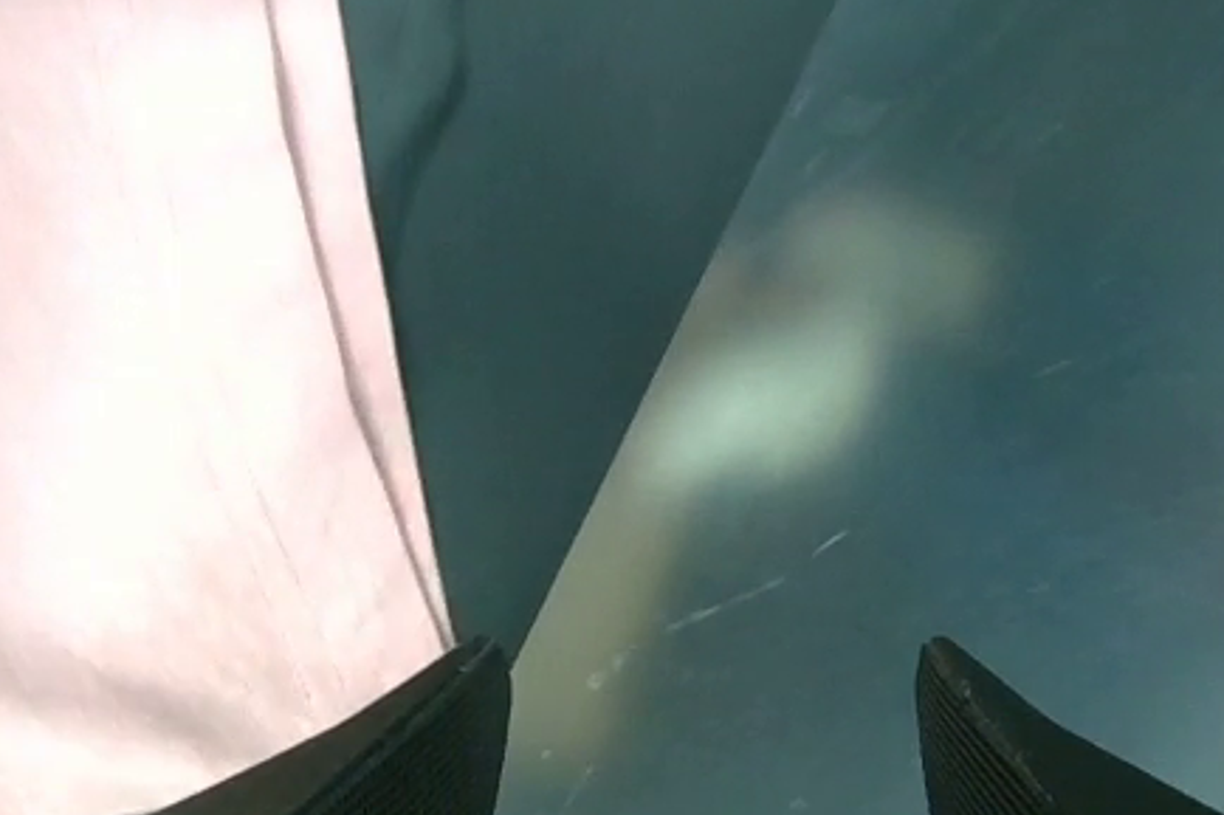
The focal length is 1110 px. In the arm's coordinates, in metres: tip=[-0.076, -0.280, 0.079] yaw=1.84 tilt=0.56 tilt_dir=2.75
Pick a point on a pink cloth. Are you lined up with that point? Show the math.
Pink cloth: pixel (139, 542)
Spot straight below the gripper: (588, 483)
Offset right in the picture ≈ -0.076 m
Offset up in the picture ≈ 0.003 m
Picture right, in the arm's axes = (cos(yaw), sin(yaw)) = (cos(1.84), sin(1.84)) = (-0.266, 0.964)
Picture up, in the arm's axes = (-sin(yaw), cos(yaw)) = (-0.964, -0.266)
Move = offset right × picture right + offset up × picture up = -0.076 × (-0.266, 0.964) + 0.003 × (-0.964, -0.266) = (0.017, -0.074) m
Goal = tip + move = (-0.076, -0.280) + (0.017, -0.074) = (-0.059, -0.354) m
Distance to move = √(0.017² + (-0.074)²) = 0.076 m
Lined up (within 0.02 m)? 0.076 ≥ 0.02, so no
